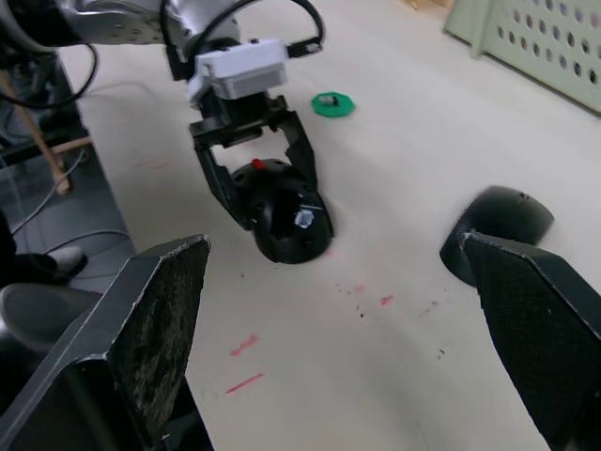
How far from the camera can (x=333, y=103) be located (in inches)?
15.78

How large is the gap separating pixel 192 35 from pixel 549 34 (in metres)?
0.413

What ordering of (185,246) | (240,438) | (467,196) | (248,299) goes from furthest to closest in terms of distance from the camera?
(467,196) → (248,299) → (240,438) → (185,246)

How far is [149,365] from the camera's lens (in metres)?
0.065

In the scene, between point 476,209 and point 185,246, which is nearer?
point 185,246

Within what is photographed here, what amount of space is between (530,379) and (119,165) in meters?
0.351

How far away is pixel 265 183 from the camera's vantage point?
27.6cm

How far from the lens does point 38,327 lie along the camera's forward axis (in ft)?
1.133

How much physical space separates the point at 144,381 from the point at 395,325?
0.629ft

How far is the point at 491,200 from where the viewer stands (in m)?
0.273

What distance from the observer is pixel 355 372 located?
0.689 ft

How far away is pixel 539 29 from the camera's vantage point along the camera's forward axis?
42.9 centimetres

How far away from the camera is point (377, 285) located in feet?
0.823

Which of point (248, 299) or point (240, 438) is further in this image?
point (248, 299)

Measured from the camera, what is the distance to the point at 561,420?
6.5 cm

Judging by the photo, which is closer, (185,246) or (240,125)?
(185,246)

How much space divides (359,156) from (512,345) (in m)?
0.280

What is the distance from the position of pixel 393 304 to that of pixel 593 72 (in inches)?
14.41

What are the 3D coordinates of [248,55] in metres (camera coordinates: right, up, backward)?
(-0.032, 0.102, -0.226)

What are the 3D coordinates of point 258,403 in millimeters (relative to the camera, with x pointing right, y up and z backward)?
(-23, -100, -199)

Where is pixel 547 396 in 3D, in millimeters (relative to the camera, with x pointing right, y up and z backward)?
(47, -33, -68)

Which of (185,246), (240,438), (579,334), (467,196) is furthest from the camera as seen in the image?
(467,196)

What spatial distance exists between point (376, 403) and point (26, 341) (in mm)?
302
